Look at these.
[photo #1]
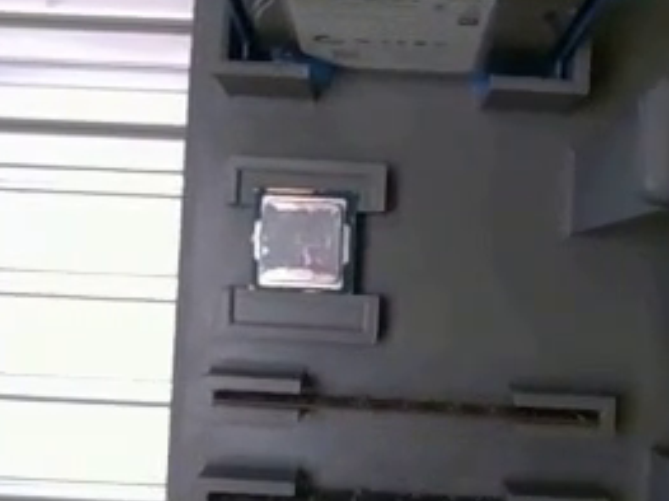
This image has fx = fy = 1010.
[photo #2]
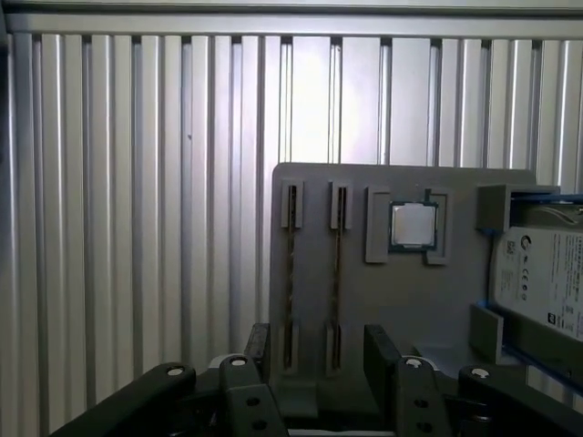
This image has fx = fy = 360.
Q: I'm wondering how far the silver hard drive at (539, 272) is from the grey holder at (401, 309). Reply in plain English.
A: ~9.9 cm
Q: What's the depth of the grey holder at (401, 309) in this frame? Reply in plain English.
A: 28.2 cm.
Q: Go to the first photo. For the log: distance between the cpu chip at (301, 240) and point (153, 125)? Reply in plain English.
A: approx 7.4 cm
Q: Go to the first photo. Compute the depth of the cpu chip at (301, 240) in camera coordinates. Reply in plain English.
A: 35.8 cm or so.
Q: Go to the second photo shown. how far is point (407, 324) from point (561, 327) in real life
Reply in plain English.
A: The distance is about 10.3 cm.
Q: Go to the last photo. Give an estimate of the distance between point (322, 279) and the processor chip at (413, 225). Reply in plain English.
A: Around 8.0 cm, point to point.
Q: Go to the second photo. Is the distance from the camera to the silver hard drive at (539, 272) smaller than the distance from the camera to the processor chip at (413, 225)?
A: Yes.
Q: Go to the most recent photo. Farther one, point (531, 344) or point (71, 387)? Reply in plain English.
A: Point (71, 387), it's more distant.
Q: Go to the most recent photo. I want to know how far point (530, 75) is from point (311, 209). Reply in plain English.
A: About 20.5 cm, straight-line.
